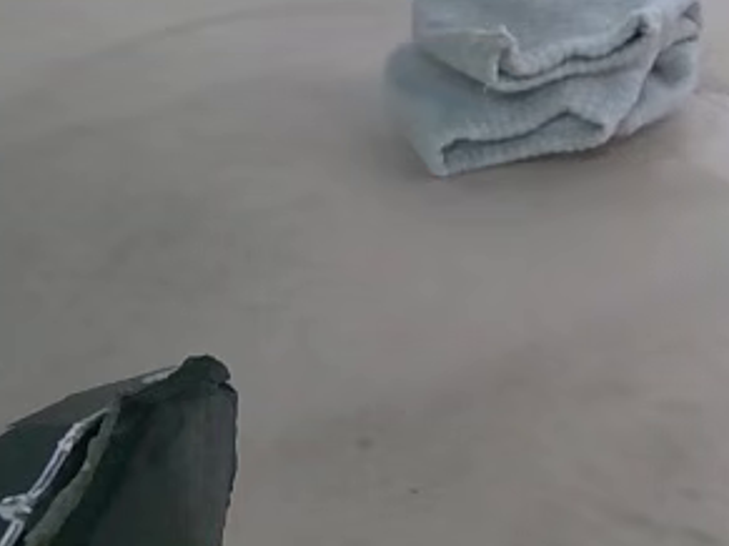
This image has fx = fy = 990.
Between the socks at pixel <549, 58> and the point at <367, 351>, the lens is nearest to the point at <367, 351>.
